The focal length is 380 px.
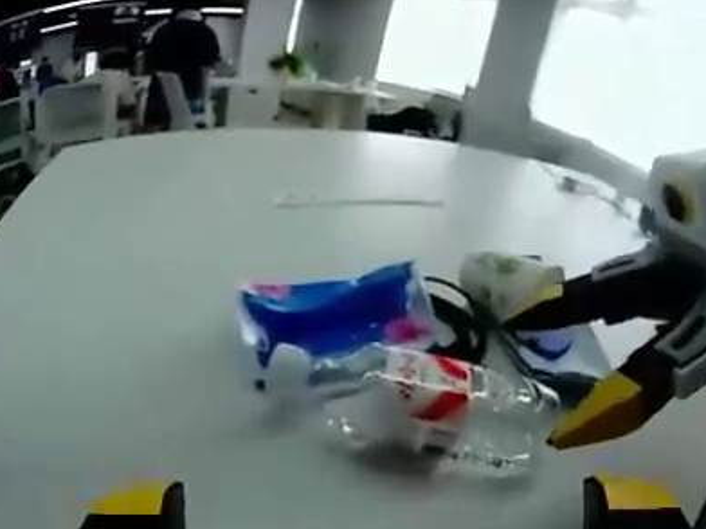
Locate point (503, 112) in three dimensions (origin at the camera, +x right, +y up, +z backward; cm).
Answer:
(66.3, 71.5, -155.5)

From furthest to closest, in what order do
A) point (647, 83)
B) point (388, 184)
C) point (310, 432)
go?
1. point (647, 83)
2. point (388, 184)
3. point (310, 432)

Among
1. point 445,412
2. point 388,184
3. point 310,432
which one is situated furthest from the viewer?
point 388,184

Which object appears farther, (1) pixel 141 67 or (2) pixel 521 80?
(2) pixel 521 80

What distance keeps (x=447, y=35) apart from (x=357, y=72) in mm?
1634

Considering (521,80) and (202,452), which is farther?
(521,80)

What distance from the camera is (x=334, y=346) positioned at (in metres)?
0.264

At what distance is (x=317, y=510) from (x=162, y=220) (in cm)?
39.4

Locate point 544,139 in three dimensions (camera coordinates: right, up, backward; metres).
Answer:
(1.416, 0.997, -2.538)

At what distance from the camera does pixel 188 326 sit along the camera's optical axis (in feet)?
0.922

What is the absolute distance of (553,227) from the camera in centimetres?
68.4

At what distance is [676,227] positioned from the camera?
15.5 centimetres

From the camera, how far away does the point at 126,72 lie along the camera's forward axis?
84.89 inches

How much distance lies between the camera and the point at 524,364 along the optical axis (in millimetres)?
290

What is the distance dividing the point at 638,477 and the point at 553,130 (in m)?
2.847

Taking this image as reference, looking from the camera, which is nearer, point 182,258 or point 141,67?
point 182,258

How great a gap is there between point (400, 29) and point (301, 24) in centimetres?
223.4

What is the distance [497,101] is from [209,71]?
1.911m

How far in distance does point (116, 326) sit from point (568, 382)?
1.266ft

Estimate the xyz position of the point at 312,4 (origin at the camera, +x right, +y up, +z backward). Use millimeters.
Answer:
(-705, 4262, -5149)

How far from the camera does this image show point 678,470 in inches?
8.01

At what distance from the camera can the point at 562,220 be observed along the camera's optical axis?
75.4cm

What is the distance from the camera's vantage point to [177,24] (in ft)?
6.449
